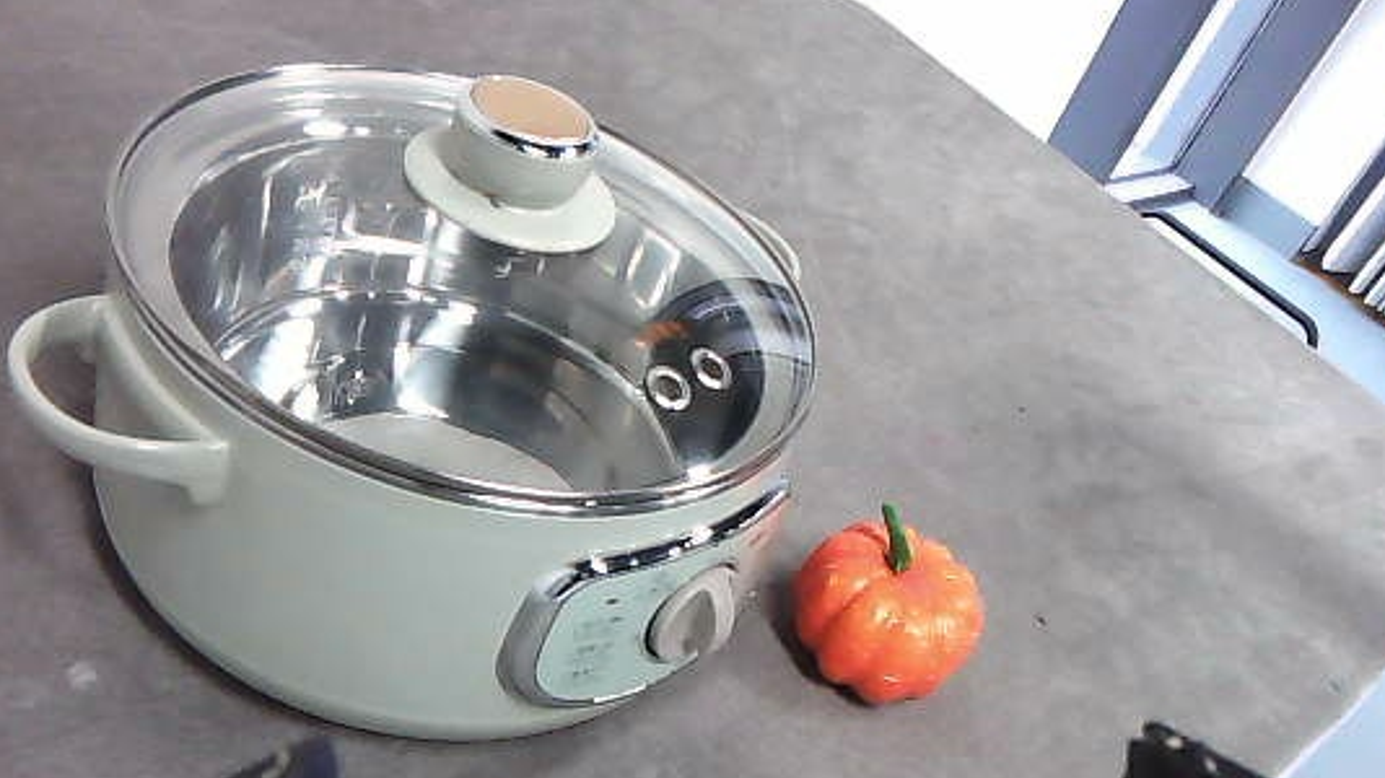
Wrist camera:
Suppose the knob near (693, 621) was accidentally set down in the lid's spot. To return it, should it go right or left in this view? right
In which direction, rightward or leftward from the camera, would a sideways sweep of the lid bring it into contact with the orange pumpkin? rightward
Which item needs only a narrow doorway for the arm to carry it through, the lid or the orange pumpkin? the orange pumpkin
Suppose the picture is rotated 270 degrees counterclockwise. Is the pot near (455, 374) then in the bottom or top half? top
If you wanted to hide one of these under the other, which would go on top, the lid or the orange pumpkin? the lid
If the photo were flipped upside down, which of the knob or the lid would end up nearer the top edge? the knob
